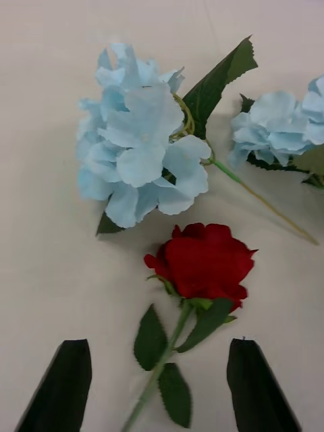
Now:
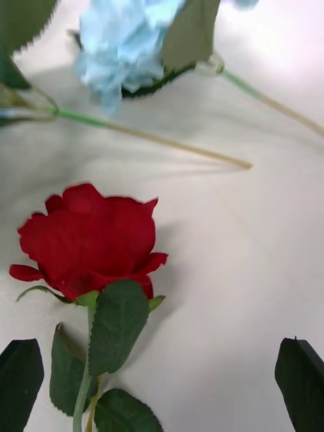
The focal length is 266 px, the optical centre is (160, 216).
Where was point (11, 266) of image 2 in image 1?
[149, 255]
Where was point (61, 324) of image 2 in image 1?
[154, 304]
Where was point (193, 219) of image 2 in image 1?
[263, 268]
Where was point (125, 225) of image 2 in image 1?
[241, 264]
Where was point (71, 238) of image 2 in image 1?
[207, 259]
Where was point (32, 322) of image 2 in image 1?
[136, 295]
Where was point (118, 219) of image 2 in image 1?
[239, 258]
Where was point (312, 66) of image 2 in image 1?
out of view
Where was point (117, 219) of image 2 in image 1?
[238, 258]
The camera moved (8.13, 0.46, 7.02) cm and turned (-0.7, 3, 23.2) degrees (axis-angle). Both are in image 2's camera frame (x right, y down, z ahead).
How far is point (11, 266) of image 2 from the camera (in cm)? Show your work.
Same point in image 1: (149, 255)
Lens distortion: small
Without the rotation = (149, 255) rotated by (0.7, -3, -23.2) degrees = (151, 256)
Disparity in x = 151 - 11 = 140 px
Pixels from centre = 151 - 160 = -9 px
Depth = (focal length * move right - pixels from centre * move ahead) / disparity = (266 * 8.13 - (-9) * 7.02) / 140 = (2162.58 - (-63.18)) / 140 = 2225.76 / 140 = 15.9 cm
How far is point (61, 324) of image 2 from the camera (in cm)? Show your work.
Same point in image 1: (154, 304)
Lens distortion: small
Without the rotation = (154, 304) rotated by (0.7, -3, -23.2) degrees = (175, 298)
Disparity in x = 175 - 61 = 114 px
Pixels from centre = 175 - 160 = 15 px
Depth = (focal length * move right - pixels from centre * move ahead) / disparity = (266 * 8.13 - 15 * 7.02) / 114 = (2162.58 - 105.3) / 114 = 2057.28 / 114 = 18.0 cm
